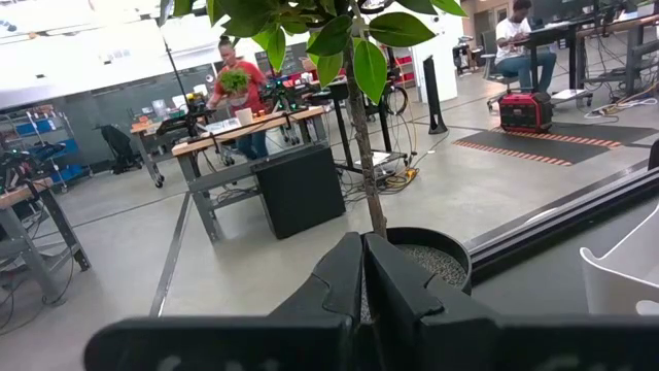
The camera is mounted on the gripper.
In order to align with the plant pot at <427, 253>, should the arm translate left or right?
Right.
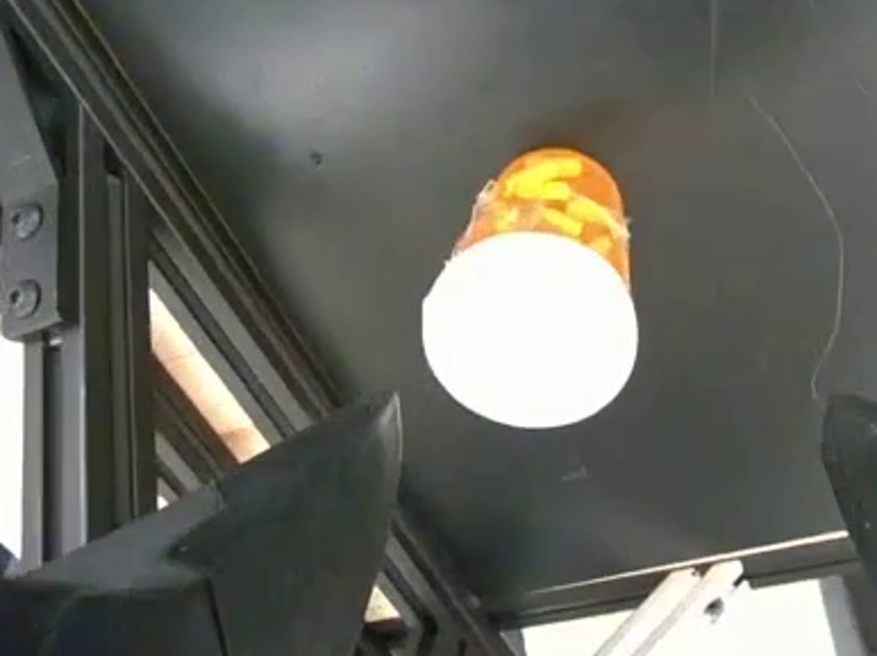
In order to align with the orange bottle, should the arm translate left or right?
Left.
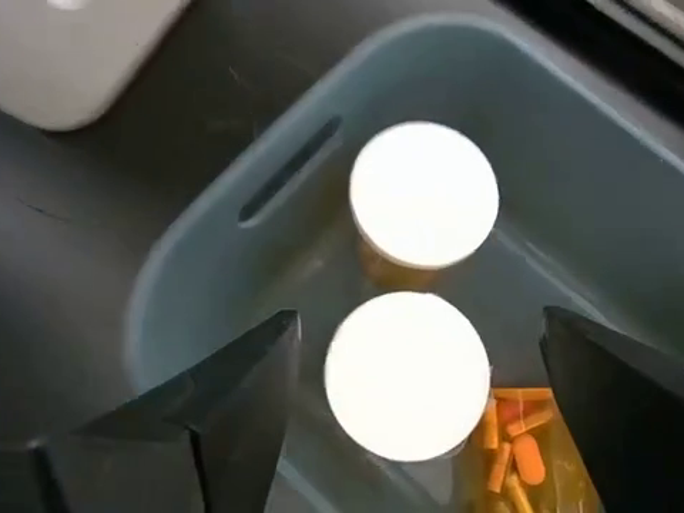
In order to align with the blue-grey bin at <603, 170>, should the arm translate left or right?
Right.
